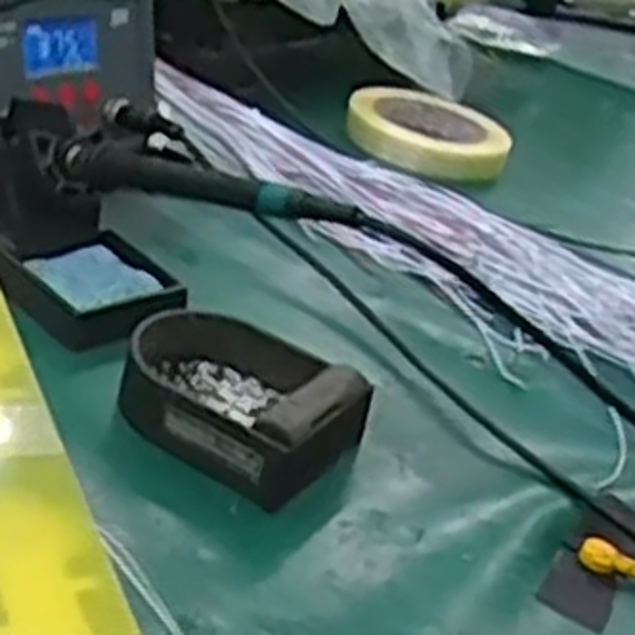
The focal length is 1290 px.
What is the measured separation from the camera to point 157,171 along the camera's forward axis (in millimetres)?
569

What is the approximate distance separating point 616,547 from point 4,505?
1.108ft

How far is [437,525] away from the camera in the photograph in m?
0.539

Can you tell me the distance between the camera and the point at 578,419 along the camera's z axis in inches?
24.76

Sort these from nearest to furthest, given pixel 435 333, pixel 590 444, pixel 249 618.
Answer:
pixel 249 618 < pixel 590 444 < pixel 435 333

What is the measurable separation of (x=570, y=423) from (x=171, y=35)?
0.419m

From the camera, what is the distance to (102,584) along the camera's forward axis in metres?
0.260

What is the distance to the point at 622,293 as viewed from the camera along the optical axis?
0.740 meters

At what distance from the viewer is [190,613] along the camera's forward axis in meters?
0.463

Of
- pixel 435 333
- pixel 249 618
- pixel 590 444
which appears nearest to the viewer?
pixel 249 618

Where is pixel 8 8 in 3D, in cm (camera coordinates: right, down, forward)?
(-16.9, -16.8, 70.7)

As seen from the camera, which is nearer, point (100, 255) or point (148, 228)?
point (100, 255)

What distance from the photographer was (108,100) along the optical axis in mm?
771

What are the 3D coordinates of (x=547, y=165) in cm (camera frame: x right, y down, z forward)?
(17.2, -11.3, 99.2)

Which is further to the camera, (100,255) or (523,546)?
(100,255)

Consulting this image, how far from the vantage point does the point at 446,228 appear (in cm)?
76.0

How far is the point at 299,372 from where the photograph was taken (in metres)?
0.592

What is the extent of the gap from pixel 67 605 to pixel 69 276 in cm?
38.6

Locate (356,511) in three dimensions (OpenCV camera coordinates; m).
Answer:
(0.016, 0.082, 0.541)

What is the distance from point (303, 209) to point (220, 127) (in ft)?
0.989

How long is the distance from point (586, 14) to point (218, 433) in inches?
38.51

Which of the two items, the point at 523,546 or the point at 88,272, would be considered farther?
the point at 88,272

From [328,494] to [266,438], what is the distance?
47mm
